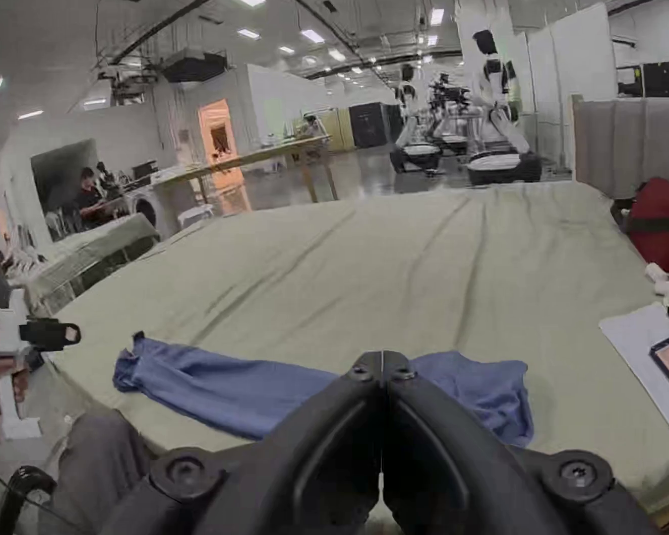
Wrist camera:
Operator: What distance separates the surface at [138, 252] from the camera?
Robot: Roughly 203.1 cm from the viewpoint.
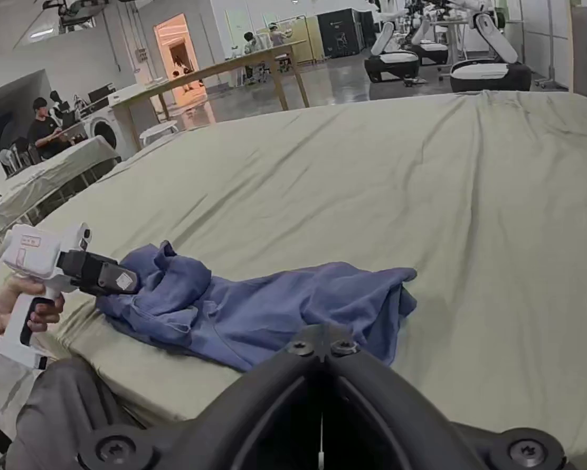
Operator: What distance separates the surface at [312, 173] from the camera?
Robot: Roughly 63.2 cm from the viewpoint.
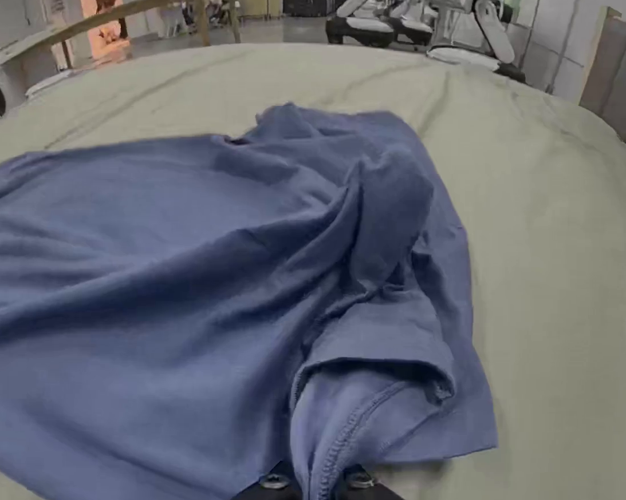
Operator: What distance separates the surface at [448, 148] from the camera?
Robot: Roughly 32.0 cm from the viewpoint.
